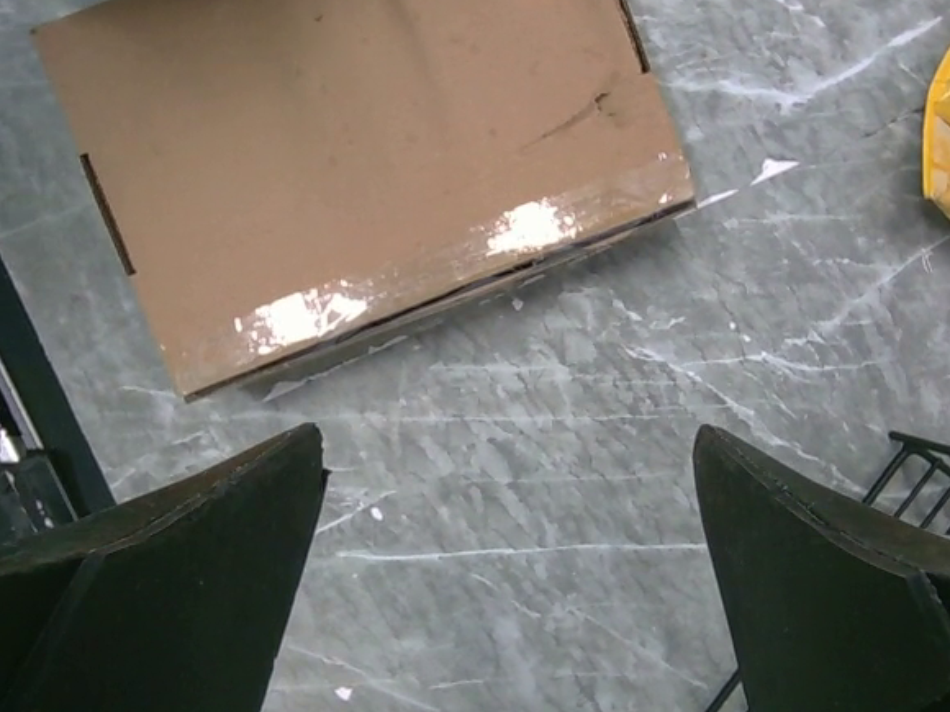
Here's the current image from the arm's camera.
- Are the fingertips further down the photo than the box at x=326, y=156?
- yes
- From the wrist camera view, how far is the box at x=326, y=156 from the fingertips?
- ~203 mm
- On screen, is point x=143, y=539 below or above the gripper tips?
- below
